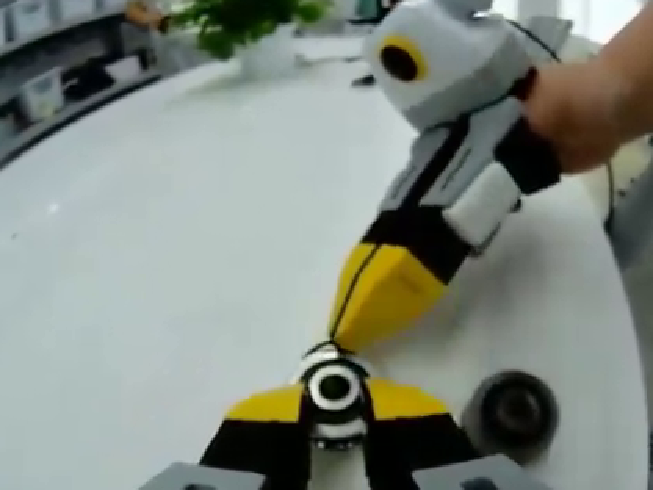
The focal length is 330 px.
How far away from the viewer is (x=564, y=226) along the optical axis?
0.701 feet

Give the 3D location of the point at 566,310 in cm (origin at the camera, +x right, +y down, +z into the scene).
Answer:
(14.1, 4.0, 15.7)

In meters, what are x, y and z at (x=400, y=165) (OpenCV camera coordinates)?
(0.070, -0.075, 0.303)

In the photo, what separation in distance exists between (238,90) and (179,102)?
0.453 ft

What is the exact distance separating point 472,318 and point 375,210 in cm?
11.5

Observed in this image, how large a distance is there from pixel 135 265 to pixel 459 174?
22.3cm

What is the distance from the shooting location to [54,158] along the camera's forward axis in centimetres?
48.9

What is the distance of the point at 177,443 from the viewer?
120 mm

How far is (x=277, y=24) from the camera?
60.6 centimetres

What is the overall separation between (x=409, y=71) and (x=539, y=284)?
146 mm

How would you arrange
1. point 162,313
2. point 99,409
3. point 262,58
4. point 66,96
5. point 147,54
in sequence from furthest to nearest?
point 147,54 → point 66,96 → point 262,58 → point 162,313 → point 99,409

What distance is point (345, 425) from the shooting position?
113 millimetres

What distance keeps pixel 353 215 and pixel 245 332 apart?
0.392ft

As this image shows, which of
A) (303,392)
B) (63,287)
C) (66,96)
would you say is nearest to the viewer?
(303,392)

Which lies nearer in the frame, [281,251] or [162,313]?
[162,313]

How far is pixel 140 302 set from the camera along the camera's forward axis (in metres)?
0.190

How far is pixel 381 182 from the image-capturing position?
280 mm

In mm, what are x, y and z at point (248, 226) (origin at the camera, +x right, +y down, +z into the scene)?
(-59, -14, 246)

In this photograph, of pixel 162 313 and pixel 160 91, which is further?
pixel 160 91

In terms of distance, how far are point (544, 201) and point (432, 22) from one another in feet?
0.643

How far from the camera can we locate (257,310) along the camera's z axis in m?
0.182

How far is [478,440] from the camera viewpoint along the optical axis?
10.2cm

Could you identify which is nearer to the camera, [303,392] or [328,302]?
[303,392]
